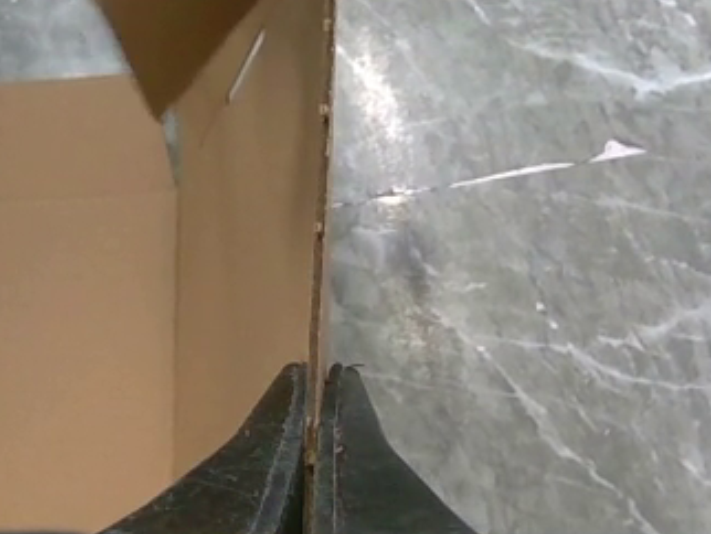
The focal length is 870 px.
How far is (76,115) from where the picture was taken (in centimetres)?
43.6

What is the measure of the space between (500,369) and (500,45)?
171mm

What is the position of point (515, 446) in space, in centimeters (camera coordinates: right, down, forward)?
(7.5, 8.4, 40.7)

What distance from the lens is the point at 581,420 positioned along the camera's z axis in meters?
0.409

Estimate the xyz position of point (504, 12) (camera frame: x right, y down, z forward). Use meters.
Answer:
(0.079, -0.135, 0.463)

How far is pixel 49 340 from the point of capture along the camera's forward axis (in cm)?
40.9

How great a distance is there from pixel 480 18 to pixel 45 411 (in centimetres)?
29.6

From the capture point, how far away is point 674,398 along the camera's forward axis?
41.0cm

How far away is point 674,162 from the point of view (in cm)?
43.9

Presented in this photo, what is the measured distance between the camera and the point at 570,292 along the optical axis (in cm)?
42.4

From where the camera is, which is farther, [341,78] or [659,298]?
[341,78]

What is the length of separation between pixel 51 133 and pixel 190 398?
0.158 meters

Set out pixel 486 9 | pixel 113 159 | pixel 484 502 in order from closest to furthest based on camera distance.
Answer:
pixel 484 502 < pixel 113 159 < pixel 486 9

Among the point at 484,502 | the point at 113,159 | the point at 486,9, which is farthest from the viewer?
the point at 486,9

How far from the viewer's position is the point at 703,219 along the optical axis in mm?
431

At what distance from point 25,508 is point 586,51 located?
1.170ft

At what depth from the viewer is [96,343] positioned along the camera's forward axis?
16.06 inches

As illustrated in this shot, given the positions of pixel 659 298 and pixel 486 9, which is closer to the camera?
pixel 659 298

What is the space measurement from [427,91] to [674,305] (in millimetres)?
164

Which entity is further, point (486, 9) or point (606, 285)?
point (486, 9)

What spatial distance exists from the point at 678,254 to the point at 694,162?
0.050m

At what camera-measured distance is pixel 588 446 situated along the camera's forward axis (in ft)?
1.331

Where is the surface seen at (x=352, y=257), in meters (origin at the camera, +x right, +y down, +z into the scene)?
(-0.002, -0.005, 0.432)
